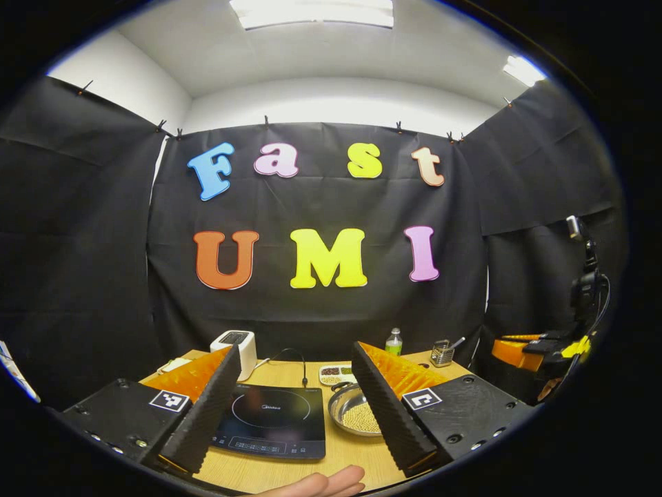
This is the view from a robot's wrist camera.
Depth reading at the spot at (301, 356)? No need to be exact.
88 cm.
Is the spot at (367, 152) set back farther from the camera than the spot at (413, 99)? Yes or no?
No.
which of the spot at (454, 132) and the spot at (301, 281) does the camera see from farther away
The spot at (454, 132).
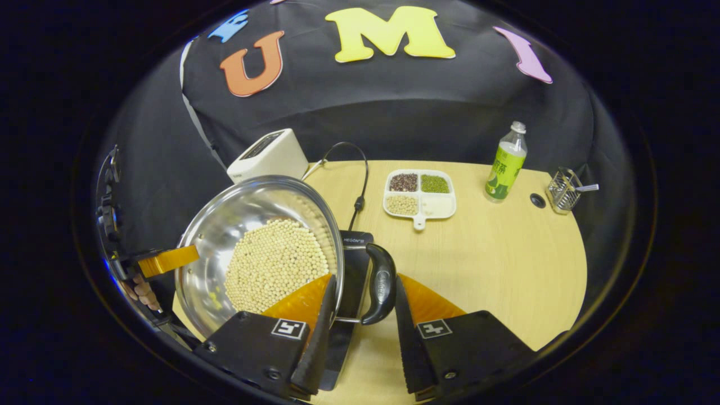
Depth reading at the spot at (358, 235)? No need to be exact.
30 cm.
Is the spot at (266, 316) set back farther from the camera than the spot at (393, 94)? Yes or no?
No.
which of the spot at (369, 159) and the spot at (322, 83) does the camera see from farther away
The spot at (369, 159).
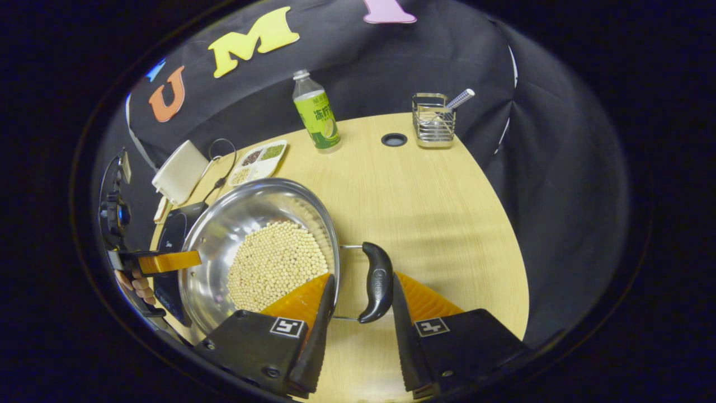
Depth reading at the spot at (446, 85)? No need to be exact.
44 cm.
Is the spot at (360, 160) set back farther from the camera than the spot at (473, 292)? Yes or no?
Yes.
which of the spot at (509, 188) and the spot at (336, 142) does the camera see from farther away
The spot at (509, 188).
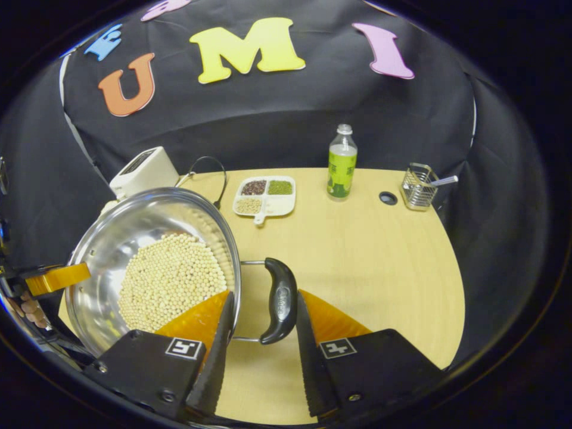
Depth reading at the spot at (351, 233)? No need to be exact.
42 cm.
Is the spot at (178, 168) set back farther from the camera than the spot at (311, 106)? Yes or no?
Yes.
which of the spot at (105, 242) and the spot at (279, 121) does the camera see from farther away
The spot at (279, 121).
